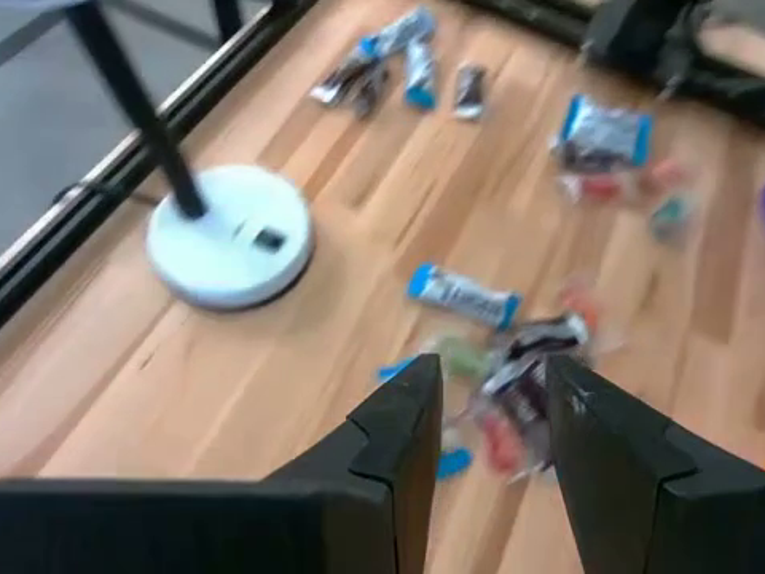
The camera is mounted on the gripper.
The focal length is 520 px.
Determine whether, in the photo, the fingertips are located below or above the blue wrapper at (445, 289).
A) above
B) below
B
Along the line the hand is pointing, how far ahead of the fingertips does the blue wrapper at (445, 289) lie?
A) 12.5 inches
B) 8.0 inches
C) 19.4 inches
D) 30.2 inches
A
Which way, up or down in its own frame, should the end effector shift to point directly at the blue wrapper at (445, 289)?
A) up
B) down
B
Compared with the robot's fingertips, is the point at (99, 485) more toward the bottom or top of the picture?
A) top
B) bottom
B
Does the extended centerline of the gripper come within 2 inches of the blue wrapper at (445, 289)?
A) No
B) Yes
A
